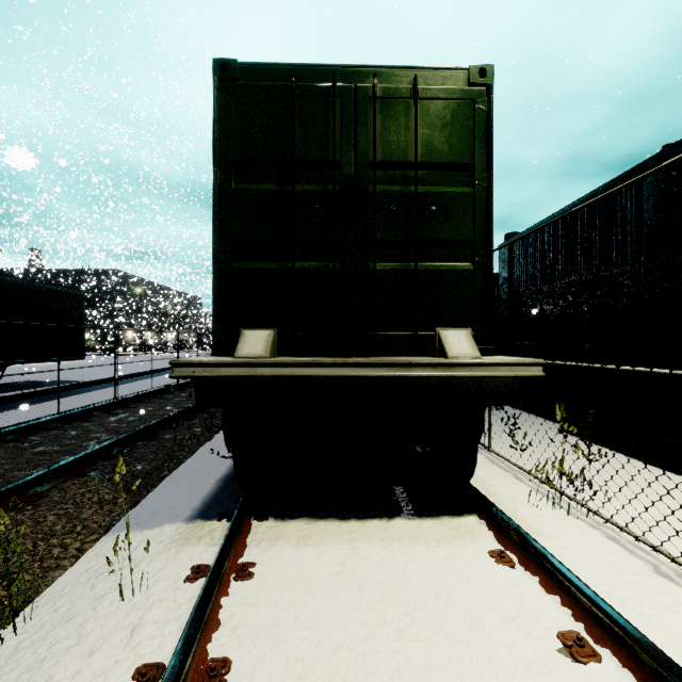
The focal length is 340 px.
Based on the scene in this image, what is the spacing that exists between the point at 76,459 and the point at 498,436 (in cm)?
647

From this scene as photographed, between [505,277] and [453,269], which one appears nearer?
[453,269]

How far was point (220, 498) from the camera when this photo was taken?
3.34m

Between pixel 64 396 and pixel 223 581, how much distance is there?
14640 mm

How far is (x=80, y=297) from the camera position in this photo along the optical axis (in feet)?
45.4

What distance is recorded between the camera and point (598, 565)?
236cm

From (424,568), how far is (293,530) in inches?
42.0

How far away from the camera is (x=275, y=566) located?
234 centimetres

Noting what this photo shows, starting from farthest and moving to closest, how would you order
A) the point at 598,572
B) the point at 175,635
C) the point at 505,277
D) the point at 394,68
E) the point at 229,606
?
the point at 505,277, the point at 394,68, the point at 598,572, the point at 229,606, the point at 175,635

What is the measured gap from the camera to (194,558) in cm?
244

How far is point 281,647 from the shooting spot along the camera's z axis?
5.64 ft

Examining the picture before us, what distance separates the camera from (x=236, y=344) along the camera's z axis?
3.07 m

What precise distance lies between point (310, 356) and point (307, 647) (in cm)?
196

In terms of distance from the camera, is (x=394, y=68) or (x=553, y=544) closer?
(x=553, y=544)

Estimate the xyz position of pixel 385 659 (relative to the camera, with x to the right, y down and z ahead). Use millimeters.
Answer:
(216, 1554, 1666)

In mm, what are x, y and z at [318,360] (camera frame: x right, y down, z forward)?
(-176, 151, 2619)

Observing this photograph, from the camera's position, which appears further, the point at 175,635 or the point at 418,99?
the point at 418,99

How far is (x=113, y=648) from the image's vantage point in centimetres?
172

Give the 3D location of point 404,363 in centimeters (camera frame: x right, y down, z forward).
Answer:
(49, 18, 263)

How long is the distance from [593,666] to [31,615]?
3.04 metres

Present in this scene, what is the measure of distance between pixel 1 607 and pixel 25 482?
160 cm

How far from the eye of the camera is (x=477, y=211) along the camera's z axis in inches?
124

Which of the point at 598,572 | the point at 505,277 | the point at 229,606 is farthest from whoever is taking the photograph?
the point at 505,277
